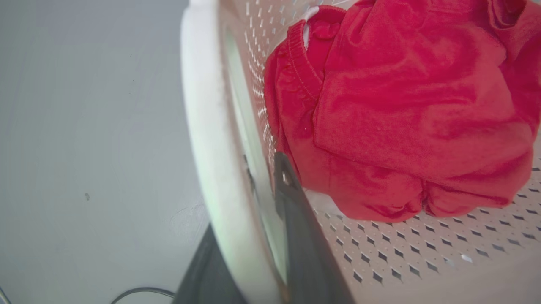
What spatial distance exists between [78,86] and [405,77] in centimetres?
54.3

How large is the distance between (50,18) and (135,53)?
0.20 metres

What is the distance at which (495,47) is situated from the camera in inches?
6.82

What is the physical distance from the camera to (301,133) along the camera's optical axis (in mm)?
222

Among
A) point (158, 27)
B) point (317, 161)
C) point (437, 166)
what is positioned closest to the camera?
point (437, 166)

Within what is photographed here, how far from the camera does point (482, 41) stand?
18.0 cm

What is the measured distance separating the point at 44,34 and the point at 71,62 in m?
0.09

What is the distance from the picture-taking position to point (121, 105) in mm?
392

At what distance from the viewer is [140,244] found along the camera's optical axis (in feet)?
0.98

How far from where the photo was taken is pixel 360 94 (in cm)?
18.9

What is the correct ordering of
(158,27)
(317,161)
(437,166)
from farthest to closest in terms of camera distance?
(158,27), (317,161), (437,166)

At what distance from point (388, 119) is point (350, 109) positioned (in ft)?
0.11

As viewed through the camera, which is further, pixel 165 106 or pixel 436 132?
pixel 165 106

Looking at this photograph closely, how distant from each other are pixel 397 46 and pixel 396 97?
4.6cm

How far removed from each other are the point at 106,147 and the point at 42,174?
6.19 inches

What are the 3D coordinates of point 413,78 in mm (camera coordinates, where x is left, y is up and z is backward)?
(-135, 63, -188)

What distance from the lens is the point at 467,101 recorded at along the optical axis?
17.7 centimetres

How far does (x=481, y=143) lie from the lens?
171mm

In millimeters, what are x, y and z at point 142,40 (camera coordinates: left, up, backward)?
(238, 199, -383)

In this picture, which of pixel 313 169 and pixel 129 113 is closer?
pixel 313 169

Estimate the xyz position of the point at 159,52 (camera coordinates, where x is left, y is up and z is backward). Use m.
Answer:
(0.204, 0.175, -0.384)

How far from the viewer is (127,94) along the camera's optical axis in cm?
39.1

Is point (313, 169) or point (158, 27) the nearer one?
point (313, 169)
